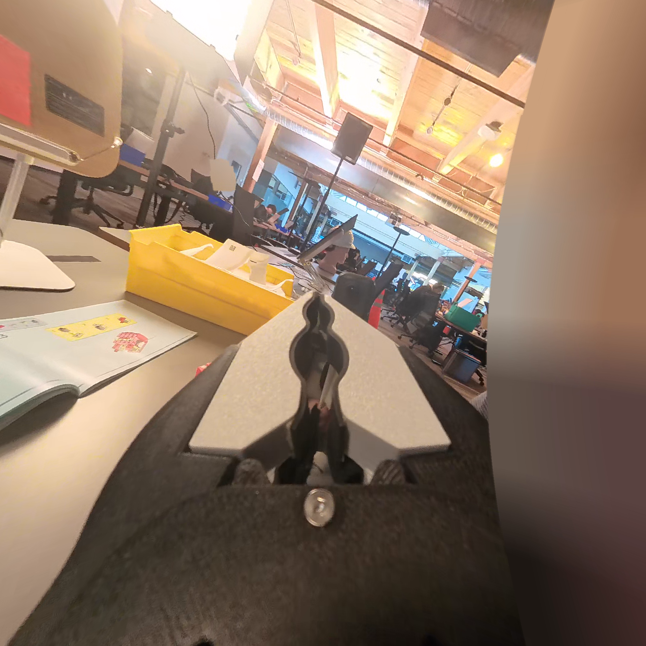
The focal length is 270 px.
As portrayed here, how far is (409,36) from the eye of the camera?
3133mm

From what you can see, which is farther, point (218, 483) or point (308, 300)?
point (308, 300)

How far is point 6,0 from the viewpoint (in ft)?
0.950

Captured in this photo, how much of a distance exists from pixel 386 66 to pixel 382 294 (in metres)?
3.209

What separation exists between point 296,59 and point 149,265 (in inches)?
225.11

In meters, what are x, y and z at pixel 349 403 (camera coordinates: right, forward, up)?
(0.007, 0.075, -0.022)

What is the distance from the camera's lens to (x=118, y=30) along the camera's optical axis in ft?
1.283

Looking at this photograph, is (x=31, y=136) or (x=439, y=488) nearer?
(x=439, y=488)

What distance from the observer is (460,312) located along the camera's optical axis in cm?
412.2

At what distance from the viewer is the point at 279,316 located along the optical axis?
11.2 centimetres

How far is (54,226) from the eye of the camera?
563 millimetres

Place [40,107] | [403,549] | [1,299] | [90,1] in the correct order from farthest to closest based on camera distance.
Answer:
[90,1] → [40,107] → [1,299] → [403,549]

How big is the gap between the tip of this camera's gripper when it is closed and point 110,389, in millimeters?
242

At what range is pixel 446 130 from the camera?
4.421 meters

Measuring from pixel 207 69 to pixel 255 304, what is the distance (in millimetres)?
718

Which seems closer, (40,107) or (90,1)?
(40,107)

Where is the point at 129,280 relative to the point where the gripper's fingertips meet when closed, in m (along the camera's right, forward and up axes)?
(-0.315, 0.290, 0.054)

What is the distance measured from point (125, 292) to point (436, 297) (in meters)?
4.816

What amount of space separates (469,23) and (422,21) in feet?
5.230

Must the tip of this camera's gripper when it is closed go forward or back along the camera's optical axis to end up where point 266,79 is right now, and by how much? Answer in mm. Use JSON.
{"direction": "forward", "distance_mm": 4549}

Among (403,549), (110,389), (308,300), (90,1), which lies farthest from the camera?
(90,1)

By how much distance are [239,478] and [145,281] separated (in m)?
0.482

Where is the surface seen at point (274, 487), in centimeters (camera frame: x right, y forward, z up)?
(-0.9, 5.3, -3.2)

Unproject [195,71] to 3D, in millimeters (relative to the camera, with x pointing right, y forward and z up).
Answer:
(-340, 721, 670)

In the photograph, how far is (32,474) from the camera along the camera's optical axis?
17.2cm

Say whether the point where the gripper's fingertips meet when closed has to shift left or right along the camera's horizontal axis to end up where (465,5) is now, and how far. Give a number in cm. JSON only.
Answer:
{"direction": "right", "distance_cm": 91.7}

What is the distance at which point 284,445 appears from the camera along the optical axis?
69 millimetres
